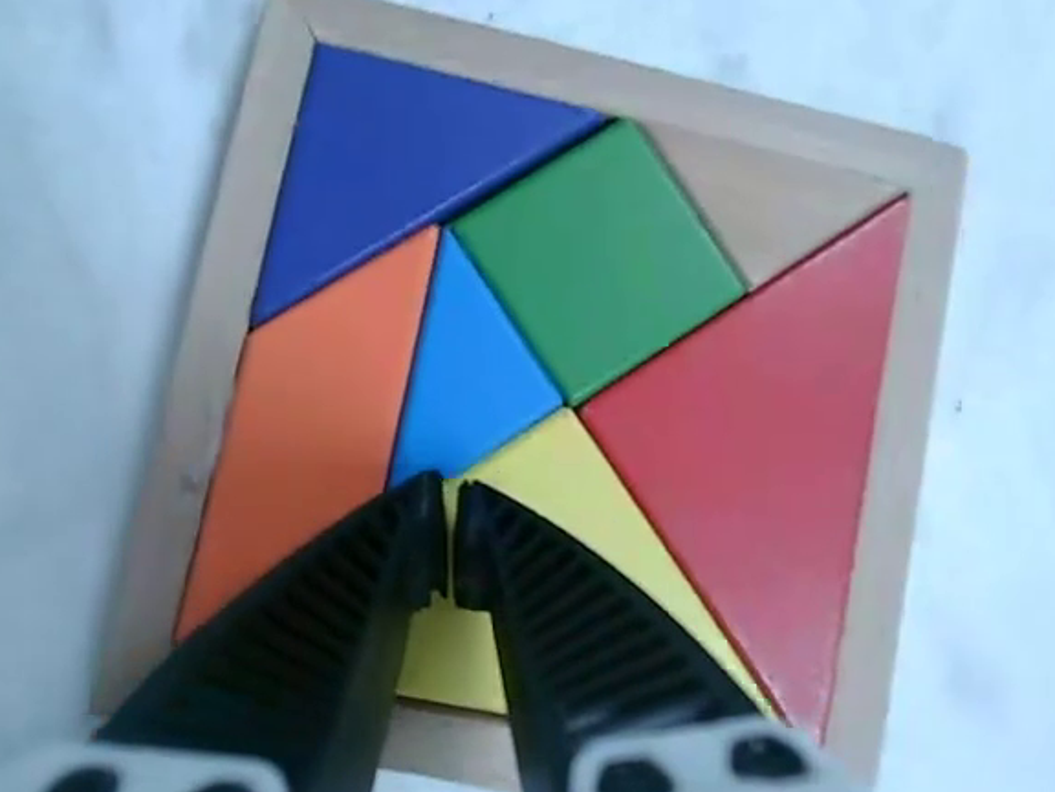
The estimated width of the green square is 3.6 centimeters.
The square wooden tray lies at roughly 14.1 centimeters from the camera.
